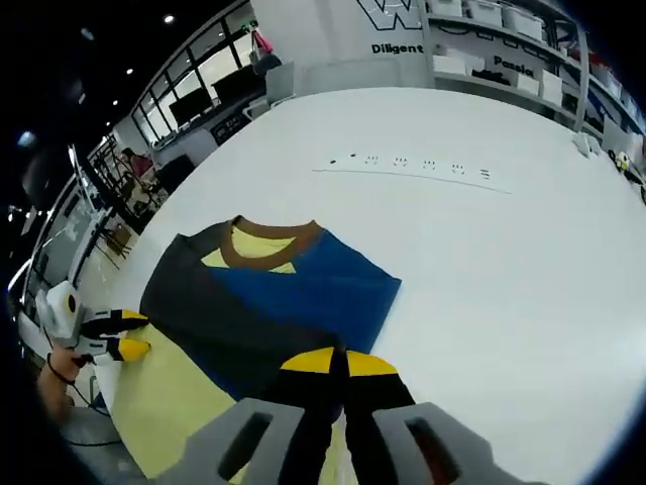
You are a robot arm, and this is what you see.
Q1. When you look at this picture and think about how far things are from the camera, which would you say is nearer, pixel x=290, y=98 or pixel x=441, y=138?
A1. pixel x=441, y=138

Q2. Where along the depth axis is pixel x=219, y=287, counting from the camera? In centimeters, please.
A2. ~20.5 centimeters

Q3. Can you tell me which is farther away, pixel x=227, y=315 or pixel x=317, y=207?
A3. pixel x=317, y=207

Q4. Compute the depth of pixel x=367, y=293 in camera coordinates. In centimeters, please.
A4. ~16.5 centimeters

